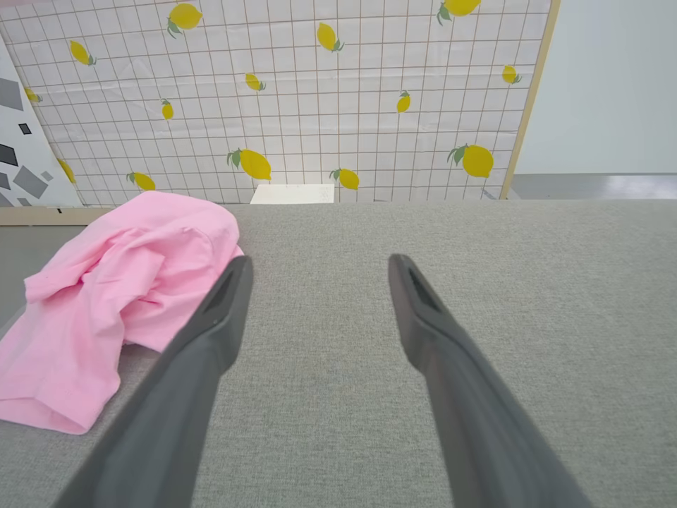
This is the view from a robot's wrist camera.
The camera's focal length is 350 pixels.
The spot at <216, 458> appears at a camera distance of 8 in.
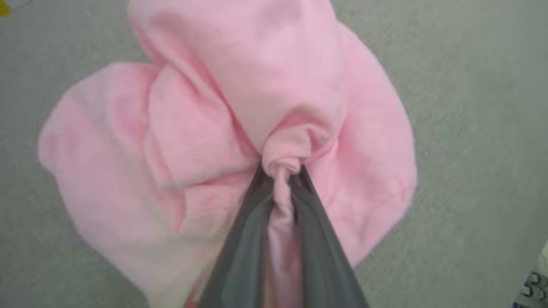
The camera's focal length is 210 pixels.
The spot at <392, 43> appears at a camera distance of 7 in.
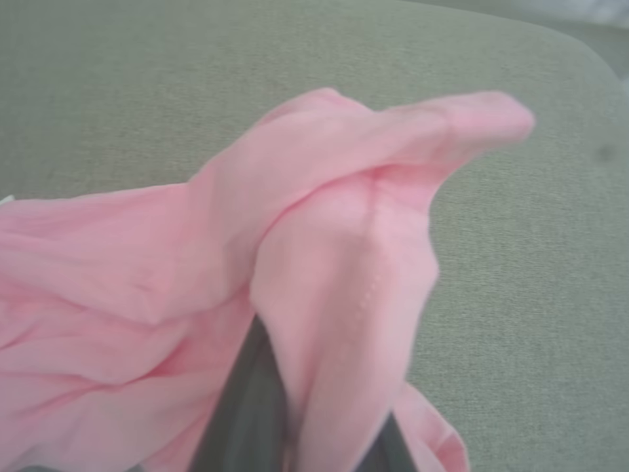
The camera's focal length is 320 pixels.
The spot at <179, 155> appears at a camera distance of 8 in.
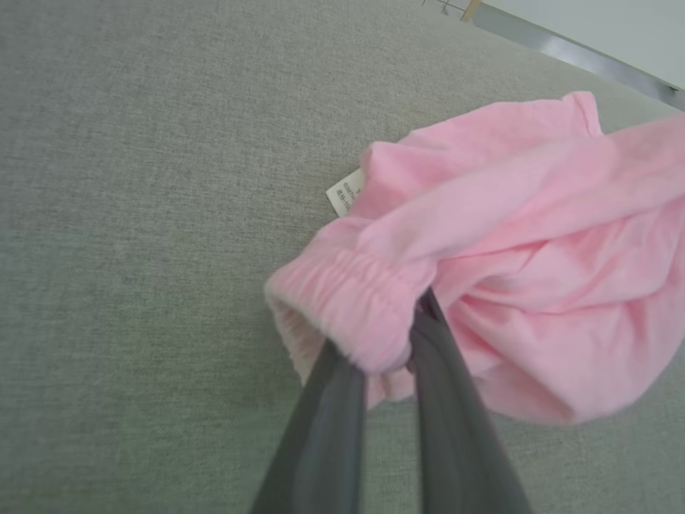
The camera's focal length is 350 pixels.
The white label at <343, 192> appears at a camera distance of 7 in.
